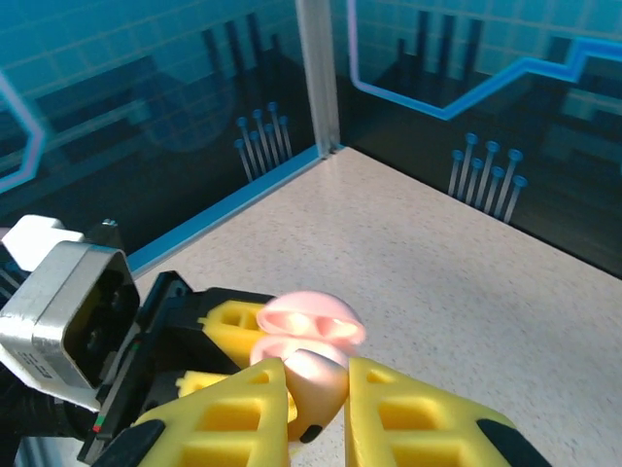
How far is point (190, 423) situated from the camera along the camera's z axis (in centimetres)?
6.3

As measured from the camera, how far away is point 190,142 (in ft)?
2.25

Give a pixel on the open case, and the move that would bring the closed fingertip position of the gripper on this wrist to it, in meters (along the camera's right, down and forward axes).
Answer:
(309, 326), offset (-0.003, 0.004, 0.074)

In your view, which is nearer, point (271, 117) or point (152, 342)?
point (152, 342)

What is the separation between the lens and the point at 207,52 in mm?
628

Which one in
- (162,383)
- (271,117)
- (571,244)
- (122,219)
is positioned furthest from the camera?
(271,117)

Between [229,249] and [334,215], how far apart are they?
200mm

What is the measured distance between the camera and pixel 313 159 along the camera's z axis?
2.870 feet

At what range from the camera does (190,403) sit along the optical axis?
0.07 meters

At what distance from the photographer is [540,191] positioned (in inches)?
22.31

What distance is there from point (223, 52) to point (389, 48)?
28.3 centimetres

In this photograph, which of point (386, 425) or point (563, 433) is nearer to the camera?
point (386, 425)

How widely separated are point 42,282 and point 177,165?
1.984 ft

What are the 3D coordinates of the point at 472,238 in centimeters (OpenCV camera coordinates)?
(26.5, 0.2, 62.6)

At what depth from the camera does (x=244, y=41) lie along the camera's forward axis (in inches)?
25.97

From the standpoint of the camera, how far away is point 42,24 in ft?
1.56

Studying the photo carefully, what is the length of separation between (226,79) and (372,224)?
365mm

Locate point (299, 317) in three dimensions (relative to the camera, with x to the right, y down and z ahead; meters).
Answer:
(-0.006, 0.035, 0.168)
